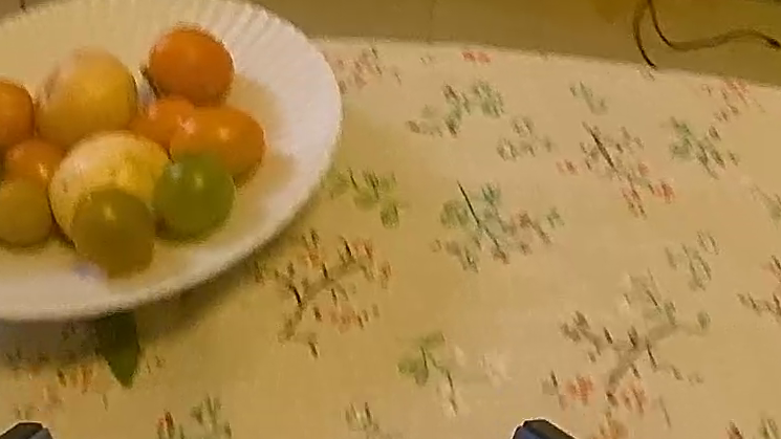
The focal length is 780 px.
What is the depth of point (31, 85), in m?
0.361
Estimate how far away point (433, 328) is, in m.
0.274
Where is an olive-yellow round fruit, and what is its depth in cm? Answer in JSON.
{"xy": [123, 160], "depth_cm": 28.2}
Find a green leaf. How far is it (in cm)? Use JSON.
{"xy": [123, 364], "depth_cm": 27.8}
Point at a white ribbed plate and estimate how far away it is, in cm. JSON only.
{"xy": [286, 85], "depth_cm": 33.1}
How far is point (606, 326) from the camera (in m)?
0.268
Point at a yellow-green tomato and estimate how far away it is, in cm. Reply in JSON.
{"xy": [18, 207], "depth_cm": 28.7}
